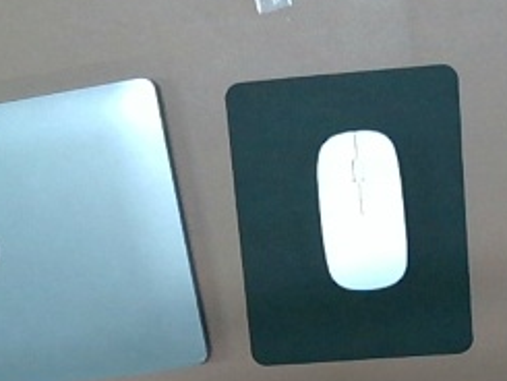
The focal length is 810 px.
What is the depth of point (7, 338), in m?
0.59
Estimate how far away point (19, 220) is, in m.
0.57
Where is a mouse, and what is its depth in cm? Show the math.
Location: (361, 201)
Edge pixels: (354, 130), (369, 291)
Size in the image = sqrt((369 - 354)^2 + (291 - 130)^2) = 162 px
Actual size ≈ 11.5 cm
Distance from the camera = focal length * actual size / size in the image = 810 * 11.5 / 162 = 57.5 cm
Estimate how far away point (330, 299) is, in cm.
58.3
